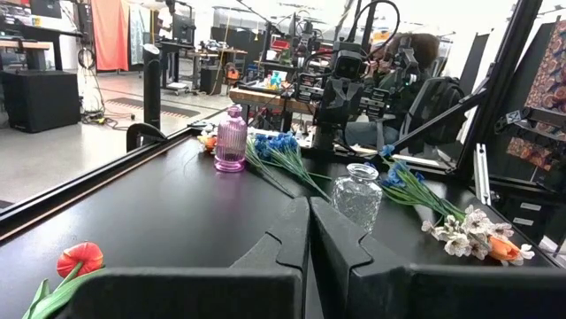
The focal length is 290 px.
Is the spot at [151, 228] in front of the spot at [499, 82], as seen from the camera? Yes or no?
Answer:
yes
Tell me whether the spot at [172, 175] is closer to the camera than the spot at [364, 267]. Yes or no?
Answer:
no
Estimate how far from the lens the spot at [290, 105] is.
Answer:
1816 mm
